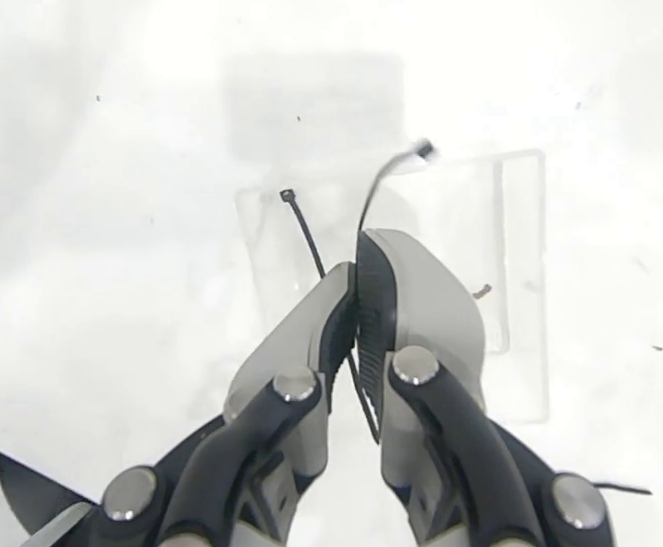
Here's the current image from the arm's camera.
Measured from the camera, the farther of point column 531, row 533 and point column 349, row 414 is point column 349, row 414.
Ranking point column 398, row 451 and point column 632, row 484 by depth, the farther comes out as point column 632, row 484.
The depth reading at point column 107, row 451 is 0.23 meters.
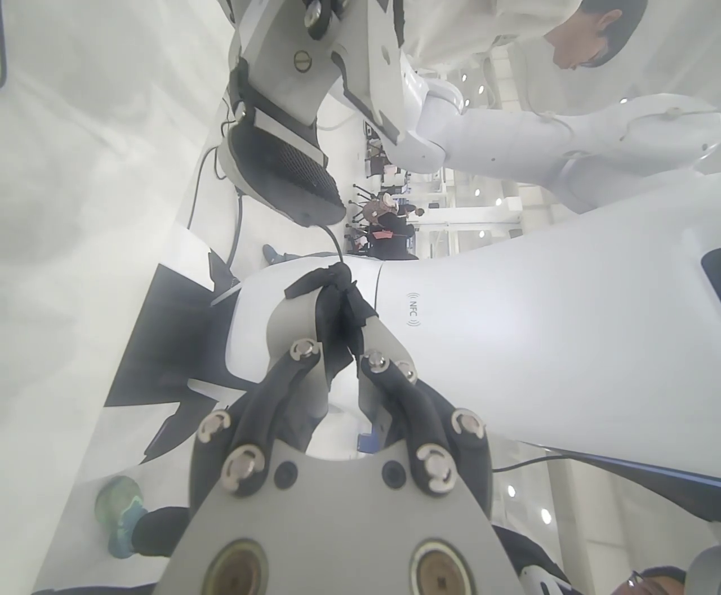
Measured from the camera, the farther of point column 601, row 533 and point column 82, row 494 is point column 601, row 533.
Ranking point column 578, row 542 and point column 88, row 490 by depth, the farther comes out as point column 578, row 542.
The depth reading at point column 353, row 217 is 4.32 meters.
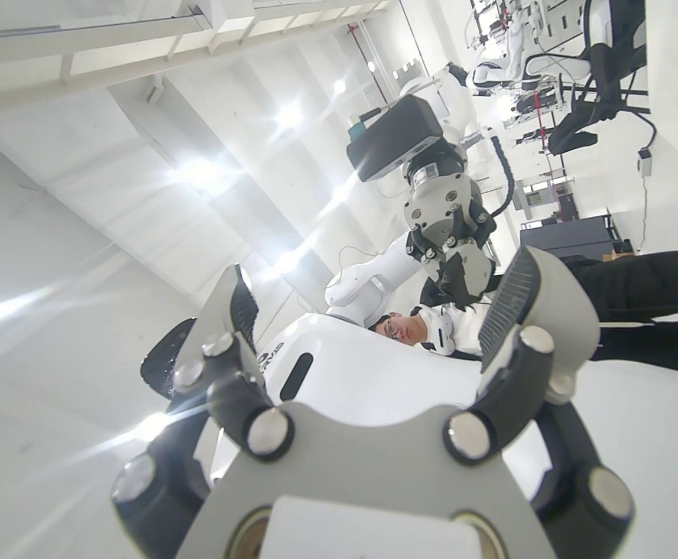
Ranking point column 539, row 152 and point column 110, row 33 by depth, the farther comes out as point column 539, row 152.
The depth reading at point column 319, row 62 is 5.58 meters.
